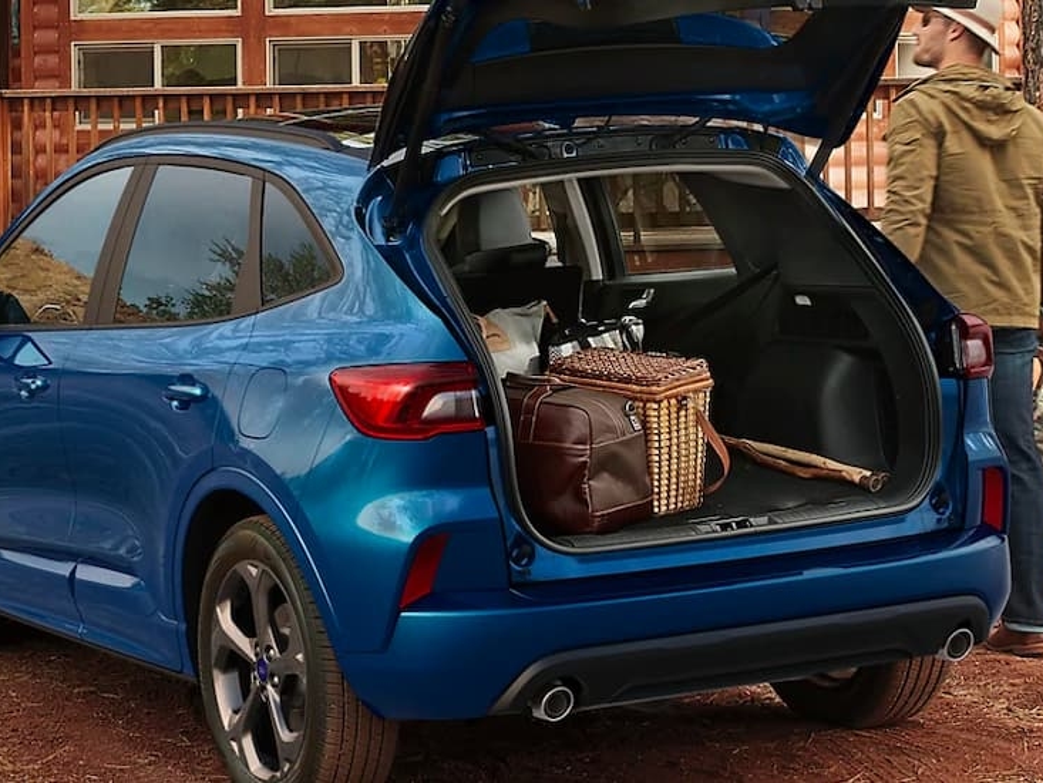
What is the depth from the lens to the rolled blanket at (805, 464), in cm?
534.4
